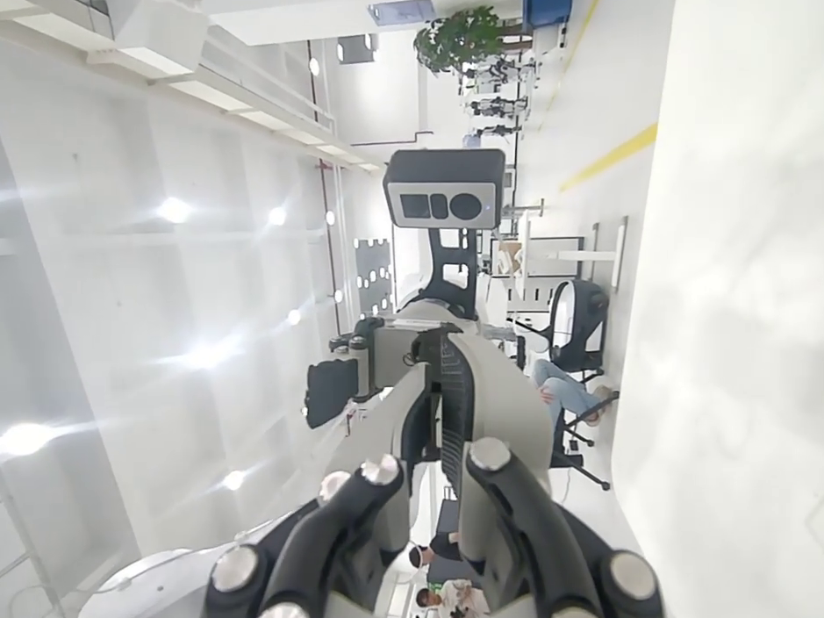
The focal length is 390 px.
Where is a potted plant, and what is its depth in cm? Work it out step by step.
Location: (472, 34)
Opposite edges: (418, 56), (504, 23)
Size in the image = √((504 - 418)² + (56 - 23)²) = 92 px
Actual size ≈ 106.9 cm
Distance from the camera = focal length × actual size / size in the image = 390 × 106.9 / 92 = 453.2 cm
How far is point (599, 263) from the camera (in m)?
3.006
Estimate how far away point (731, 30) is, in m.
0.299
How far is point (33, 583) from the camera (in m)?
3.540
